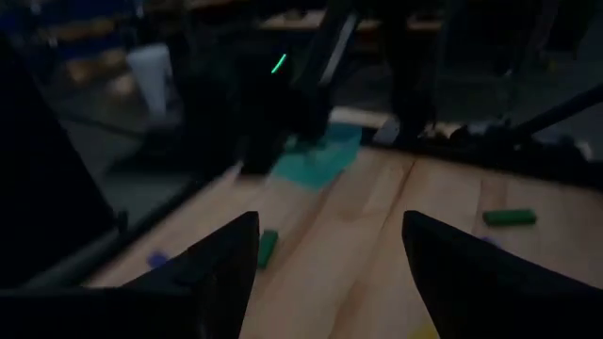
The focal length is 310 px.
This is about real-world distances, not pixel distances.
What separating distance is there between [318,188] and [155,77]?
3.282 metres

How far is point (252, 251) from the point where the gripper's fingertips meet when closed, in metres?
0.030

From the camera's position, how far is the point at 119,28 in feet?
12.065

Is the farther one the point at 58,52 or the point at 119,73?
the point at 119,73

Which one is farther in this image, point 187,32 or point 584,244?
point 187,32

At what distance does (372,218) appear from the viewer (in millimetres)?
561

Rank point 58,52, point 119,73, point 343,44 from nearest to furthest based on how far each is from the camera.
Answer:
point 343,44 < point 58,52 < point 119,73

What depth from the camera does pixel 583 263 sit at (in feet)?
1.472

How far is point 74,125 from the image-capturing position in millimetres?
3340

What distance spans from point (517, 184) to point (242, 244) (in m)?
0.692

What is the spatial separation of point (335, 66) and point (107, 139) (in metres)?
3.252

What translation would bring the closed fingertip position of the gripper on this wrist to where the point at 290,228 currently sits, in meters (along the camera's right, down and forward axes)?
(-0.034, 0.083, 0.449)

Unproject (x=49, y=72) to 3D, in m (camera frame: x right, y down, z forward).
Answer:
(-3.313, -1.313, 3.930)

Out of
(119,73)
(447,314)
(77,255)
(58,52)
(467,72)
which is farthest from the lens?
(119,73)

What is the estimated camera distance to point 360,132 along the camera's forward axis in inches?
27.77

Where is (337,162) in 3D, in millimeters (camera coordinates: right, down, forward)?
(74, -22, 662)

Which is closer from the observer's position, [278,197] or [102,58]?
[278,197]

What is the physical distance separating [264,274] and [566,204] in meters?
0.558

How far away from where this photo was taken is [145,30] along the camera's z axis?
11.646ft

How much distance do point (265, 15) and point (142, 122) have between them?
2.014m

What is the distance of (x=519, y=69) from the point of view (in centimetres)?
294.4

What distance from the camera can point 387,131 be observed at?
2.585 ft

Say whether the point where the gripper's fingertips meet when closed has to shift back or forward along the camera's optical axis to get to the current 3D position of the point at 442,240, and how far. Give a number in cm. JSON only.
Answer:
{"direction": "back", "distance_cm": 3.0}

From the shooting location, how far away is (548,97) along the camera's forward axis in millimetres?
2837

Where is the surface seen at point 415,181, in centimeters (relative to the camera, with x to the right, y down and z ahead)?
(23.8, 1.8, 64.6)

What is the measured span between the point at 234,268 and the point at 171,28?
414.7 centimetres

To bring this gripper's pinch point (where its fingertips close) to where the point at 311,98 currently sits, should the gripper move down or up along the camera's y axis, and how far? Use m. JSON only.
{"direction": "up", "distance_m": 0.118}
